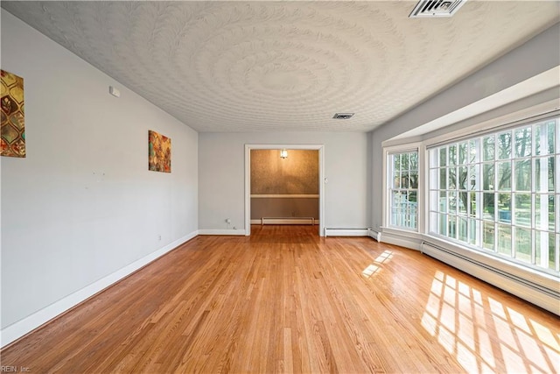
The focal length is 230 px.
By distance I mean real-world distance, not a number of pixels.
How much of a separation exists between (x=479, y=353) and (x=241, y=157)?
508 cm

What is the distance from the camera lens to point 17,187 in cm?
182

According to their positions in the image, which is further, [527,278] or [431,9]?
[527,278]

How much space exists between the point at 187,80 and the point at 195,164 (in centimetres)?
300

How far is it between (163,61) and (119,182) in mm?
1656

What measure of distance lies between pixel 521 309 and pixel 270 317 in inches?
98.6

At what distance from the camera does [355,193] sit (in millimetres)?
5699

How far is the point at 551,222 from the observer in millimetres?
2375

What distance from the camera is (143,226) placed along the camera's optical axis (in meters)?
3.51

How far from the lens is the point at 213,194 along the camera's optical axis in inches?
225

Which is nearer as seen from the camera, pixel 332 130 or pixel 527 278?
pixel 527 278

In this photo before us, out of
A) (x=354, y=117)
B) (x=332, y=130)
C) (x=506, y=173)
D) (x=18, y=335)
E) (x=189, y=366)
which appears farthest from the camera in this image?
(x=332, y=130)

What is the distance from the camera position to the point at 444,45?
211 centimetres

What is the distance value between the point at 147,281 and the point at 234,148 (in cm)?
355

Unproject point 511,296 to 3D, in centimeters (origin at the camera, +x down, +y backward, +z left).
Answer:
(123, -253, -259)

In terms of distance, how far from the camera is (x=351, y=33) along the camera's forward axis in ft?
6.48

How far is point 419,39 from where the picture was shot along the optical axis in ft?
6.66

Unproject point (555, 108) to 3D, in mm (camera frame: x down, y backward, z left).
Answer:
(-769, -2203, -2687)

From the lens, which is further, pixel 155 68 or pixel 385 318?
pixel 155 68

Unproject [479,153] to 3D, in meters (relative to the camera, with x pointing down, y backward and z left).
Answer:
(-0.47, -3.22, -2.84)

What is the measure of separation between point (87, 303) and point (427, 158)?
17.7ft

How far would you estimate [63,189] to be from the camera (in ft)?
7.25

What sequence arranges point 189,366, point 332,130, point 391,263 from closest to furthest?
point 189,366 < point 391,263 < point 332,130
